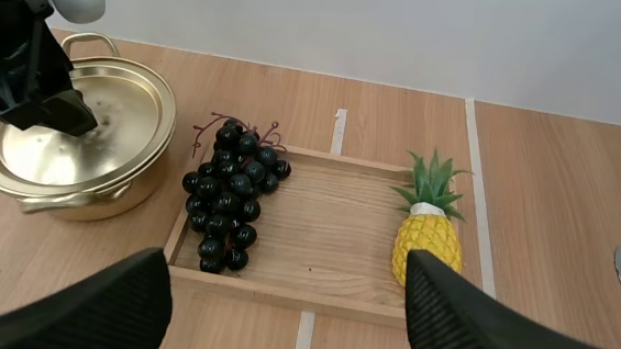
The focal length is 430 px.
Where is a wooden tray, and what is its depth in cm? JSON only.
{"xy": [326, 228], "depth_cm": 41.5}
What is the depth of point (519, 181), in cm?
48.7
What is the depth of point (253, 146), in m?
0.411
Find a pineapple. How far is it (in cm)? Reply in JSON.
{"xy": [427, 228], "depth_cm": 36.0}
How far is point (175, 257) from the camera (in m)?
0.373
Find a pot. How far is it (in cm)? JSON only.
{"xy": [95, 176], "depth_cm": 35.2}
